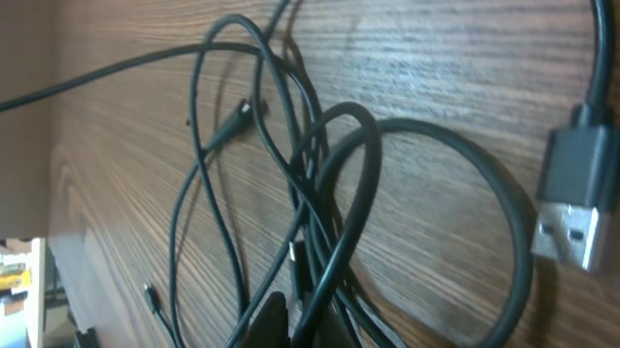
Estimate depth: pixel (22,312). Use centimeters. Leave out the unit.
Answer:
203.6
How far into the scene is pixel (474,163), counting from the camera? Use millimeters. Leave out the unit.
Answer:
99
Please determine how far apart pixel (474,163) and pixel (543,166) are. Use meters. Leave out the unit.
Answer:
0.016
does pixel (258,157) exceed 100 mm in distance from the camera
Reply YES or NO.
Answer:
YES
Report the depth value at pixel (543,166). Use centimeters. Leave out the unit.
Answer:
8.8
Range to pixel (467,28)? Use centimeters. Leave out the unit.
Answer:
10.1
